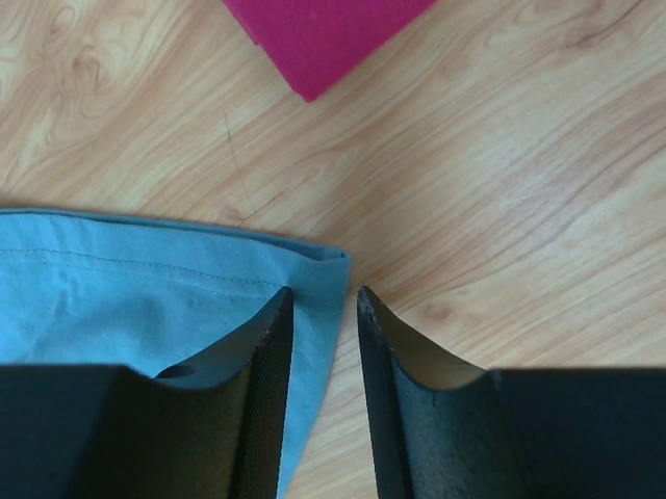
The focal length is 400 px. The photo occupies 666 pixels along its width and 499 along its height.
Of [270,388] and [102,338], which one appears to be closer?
[270,388]

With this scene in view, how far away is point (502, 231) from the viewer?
0.13 m

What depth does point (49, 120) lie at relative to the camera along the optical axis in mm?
157

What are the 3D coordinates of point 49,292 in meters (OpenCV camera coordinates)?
(-0.127, 0.020, 0.181)

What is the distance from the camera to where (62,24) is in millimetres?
145

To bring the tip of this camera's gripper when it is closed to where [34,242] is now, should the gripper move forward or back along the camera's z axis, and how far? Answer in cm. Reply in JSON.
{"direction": "forward", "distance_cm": 2.5}

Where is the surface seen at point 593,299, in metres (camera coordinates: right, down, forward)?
(0.089, 0.018, 0.134)

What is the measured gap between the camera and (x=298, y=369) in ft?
0.54

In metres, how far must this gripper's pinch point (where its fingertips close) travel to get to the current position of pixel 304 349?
0.03

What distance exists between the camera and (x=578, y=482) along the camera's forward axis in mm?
29

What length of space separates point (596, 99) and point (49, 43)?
0.617ft

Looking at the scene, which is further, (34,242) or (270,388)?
(34,242)

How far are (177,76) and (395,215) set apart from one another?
9.1 centimetres

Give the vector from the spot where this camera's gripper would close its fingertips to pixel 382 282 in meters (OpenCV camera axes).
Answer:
(0.021, -0.008, -0.002)

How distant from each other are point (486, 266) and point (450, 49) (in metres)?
0.07

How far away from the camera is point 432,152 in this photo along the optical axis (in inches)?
5.15

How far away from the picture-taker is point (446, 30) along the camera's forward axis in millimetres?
120

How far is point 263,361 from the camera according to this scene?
0.09 m

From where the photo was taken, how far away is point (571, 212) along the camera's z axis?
127mm

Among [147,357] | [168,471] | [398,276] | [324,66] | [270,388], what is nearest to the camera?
[168,471]

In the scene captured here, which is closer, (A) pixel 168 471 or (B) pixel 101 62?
(A) pixel 168 471

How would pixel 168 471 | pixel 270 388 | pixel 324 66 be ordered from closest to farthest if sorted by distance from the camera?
pixel 168 471
pixel 270 388
pixel 324 66

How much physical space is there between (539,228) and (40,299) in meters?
0.21

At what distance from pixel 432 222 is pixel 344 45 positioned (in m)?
0.06

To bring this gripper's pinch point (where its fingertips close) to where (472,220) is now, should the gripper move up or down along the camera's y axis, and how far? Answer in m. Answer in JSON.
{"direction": "up", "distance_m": 0.029}

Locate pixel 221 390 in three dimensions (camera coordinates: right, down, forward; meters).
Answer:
(-0.015, 0.019, 0.055)

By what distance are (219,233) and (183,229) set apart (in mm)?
15
